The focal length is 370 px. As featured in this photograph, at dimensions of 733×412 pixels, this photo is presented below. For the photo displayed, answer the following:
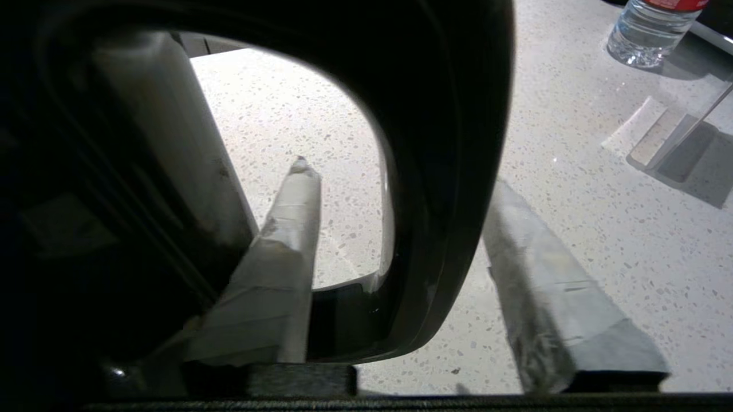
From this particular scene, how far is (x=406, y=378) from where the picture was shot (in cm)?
19.6

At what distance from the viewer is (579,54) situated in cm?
38.0

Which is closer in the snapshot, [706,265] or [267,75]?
[706,265]

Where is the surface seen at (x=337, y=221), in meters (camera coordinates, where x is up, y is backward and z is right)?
(-0.010, -0.252, -0.021)

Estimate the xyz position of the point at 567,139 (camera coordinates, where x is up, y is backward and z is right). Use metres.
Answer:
(0.057, -0.307, 0.167)

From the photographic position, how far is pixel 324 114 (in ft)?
1.025

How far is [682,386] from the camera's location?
200mm

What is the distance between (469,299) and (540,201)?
10.0cm

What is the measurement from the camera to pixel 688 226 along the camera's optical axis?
0.851 feet

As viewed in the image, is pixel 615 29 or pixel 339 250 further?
pixel 615 29

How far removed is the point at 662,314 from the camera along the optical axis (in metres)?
0.221

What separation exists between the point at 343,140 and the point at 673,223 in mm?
250

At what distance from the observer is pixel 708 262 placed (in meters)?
0.243

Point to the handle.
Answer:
[452, 189]

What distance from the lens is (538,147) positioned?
0.984 ft

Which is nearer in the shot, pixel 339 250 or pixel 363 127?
pixel 339 250

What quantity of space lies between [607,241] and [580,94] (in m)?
0.164

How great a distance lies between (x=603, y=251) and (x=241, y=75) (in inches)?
12.98
